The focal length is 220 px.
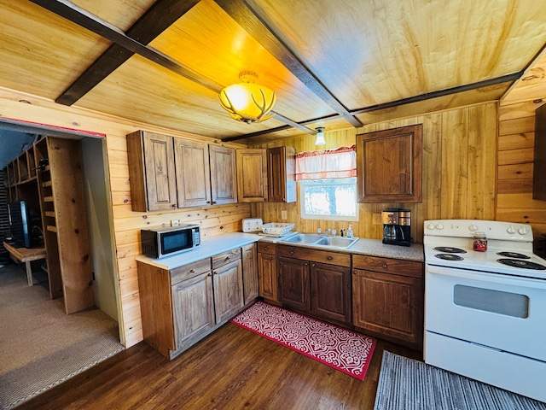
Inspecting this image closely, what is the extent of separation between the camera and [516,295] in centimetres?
158

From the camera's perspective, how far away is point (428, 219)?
95.4 inches

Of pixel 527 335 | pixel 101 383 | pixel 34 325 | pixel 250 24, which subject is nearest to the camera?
pixel 250 24

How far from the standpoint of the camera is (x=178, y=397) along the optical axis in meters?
1.71

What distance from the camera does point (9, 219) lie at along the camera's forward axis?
15.9ft

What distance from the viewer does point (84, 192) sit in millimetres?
3016

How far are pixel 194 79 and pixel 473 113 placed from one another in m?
2.58

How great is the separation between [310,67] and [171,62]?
843 mm

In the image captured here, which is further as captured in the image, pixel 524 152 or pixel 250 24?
pixel 524 152

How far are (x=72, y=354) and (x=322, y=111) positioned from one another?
11.3ft

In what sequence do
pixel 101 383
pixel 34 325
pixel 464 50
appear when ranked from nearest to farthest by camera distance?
pixel 464 50 → pixel 101 383 → pixel 34 325

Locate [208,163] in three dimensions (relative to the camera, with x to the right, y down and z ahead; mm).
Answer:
(-803, -516, 2783)

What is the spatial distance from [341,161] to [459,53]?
161 centimetres

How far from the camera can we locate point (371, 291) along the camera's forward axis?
7.30 feet

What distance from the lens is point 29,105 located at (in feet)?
5.68

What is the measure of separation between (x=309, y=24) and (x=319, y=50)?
0.72ft

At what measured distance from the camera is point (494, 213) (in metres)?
2.13

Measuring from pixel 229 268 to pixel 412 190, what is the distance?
2113mm

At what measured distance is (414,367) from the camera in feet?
6.23

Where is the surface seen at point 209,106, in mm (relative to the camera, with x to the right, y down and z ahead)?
(-575, -891, 2018)

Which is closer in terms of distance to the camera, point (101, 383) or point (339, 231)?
point (101, 383)

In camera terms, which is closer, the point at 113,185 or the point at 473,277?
the point at 473,277

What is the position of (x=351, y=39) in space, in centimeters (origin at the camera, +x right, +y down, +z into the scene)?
(41, -87, 118)
